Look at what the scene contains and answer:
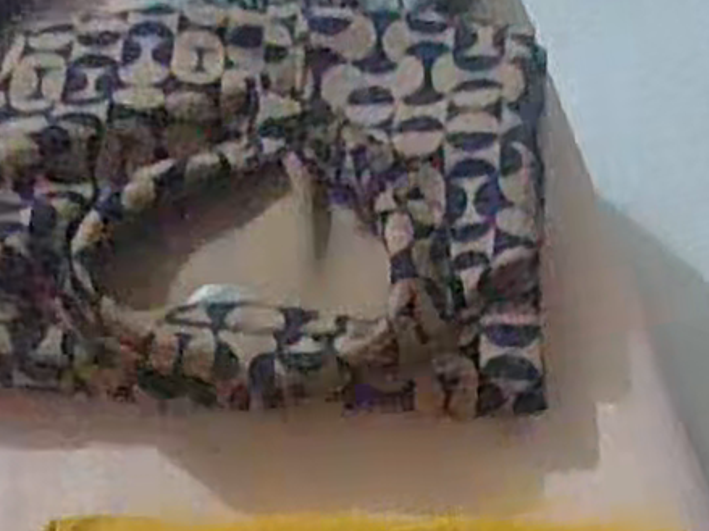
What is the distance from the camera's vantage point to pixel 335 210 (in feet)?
2.302

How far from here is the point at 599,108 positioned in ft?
6.838

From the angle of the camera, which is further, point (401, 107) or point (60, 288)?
point (401, 107)

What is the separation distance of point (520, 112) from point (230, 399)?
0.783 feet

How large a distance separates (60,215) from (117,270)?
55mm

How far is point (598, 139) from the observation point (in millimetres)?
2102

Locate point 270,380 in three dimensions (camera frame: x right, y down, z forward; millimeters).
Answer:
(-44, 59, 622)

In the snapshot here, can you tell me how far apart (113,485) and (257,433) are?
0.080m

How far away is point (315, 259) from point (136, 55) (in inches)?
7.19

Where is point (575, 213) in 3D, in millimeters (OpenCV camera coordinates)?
(133, -31, 717)

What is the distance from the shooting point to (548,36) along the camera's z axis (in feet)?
6.701

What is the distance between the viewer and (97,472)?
640 mm

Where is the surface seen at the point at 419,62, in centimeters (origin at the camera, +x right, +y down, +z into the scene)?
(4.1, -12.7, 74.1)

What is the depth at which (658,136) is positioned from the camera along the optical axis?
2.023 m

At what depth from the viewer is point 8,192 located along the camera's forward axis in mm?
673

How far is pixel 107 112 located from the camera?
2.349ft

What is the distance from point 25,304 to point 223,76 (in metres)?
0.191

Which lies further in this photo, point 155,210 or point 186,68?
point 186,68

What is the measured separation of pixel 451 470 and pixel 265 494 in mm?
100

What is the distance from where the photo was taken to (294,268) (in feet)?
2.233
